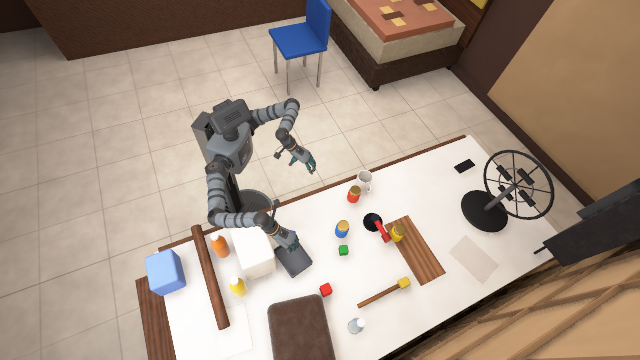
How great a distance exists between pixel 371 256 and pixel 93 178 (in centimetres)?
251.8

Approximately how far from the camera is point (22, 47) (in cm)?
344.4

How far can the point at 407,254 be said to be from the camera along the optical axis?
1610 millimetres

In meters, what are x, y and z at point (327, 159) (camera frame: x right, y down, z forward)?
(0.073, -0.199, 2.963)

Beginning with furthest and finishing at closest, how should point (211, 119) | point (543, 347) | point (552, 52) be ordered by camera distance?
point (552, 52) > point (211, 119) > point (543, 347)

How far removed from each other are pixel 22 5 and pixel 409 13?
4311 mm

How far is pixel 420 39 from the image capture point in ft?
10.632

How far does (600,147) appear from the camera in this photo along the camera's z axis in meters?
2.671

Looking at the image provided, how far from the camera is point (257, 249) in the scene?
134.5cm

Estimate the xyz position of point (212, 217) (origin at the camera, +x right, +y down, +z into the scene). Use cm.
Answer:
(-45.6, 15.9, 129.2)

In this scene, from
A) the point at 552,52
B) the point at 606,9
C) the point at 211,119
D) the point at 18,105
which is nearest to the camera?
the point at 211,119

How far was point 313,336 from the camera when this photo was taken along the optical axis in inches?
51.86

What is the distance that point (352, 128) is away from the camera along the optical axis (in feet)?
10.492

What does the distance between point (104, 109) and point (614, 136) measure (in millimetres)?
4681

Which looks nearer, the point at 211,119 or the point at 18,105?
the point at 211,119

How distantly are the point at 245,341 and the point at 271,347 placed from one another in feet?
0.385

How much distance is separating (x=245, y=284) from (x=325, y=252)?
0.427 m

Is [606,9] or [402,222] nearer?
[402,222]

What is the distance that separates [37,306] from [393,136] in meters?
3.218

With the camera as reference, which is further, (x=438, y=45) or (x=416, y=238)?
(x=438, y=45)

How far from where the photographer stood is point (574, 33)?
2.570m

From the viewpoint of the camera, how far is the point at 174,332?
1345 millimetres

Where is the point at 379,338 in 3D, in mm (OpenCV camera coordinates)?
(273, 727, 1397)
